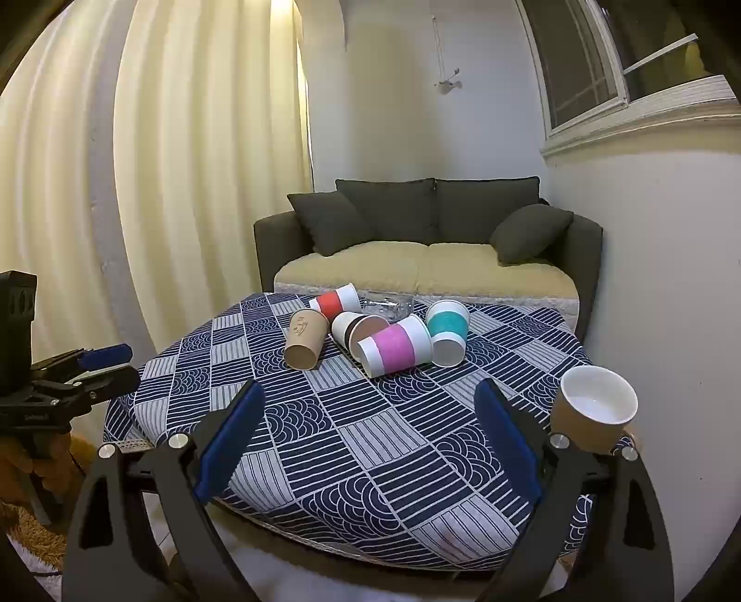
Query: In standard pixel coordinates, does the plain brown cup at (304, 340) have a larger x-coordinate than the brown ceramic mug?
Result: No
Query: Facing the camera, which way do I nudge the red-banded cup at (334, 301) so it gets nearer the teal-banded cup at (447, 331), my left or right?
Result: Left
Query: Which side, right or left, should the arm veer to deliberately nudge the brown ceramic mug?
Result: Right
